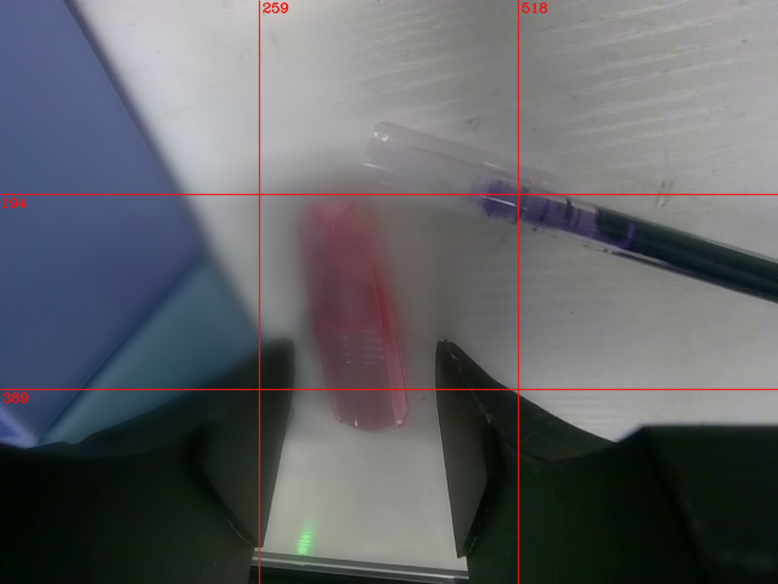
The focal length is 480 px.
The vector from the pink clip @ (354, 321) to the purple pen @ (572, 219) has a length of 65mm.
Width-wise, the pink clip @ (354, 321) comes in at 25mm.
